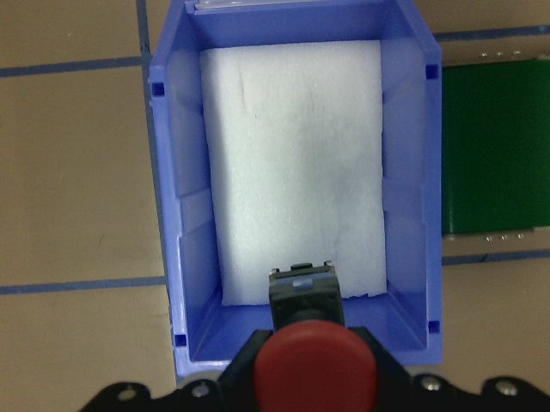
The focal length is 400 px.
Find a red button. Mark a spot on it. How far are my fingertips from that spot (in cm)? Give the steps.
Where the fingertips would meet: pixel (308, 350), depth ≈ 16.0 cm
Red button: pixel (314, 366), depth ≈ 12.1 cm
Forward = object depth - fingertip depth = 12.1 - 16.0 = -3.9 cm
Right of the fingertips ≈ -0.1 cm
Down from the fingertips ≈ -0.9 cm
Total distance = sqrt(forward^2 + right^2 + down^2) = sqrt((-3.9)^2 + (-0.1)^2 + (-0.9)^2) = 4.0 cm
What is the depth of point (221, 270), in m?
0.405
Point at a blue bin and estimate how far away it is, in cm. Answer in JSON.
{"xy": [401, 317], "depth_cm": 35.2}
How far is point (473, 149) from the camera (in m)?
0.347
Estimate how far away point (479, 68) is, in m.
0.340
